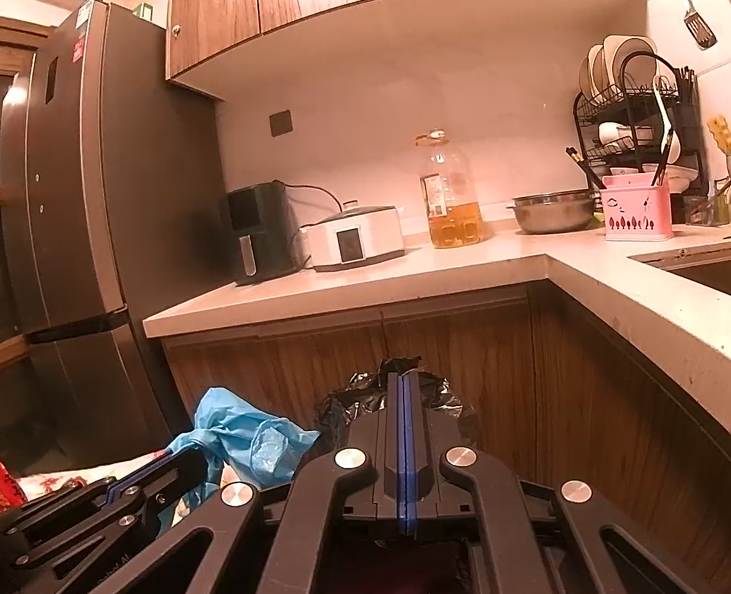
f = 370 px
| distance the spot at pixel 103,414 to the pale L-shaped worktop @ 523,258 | 115.9 cm |
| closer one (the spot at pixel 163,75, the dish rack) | the dish rack |
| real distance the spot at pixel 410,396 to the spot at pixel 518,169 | 119.5 cm |
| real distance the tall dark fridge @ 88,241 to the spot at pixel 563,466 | 121.9 cm |
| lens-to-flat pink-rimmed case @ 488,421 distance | no flat pink-rimmed case in view |
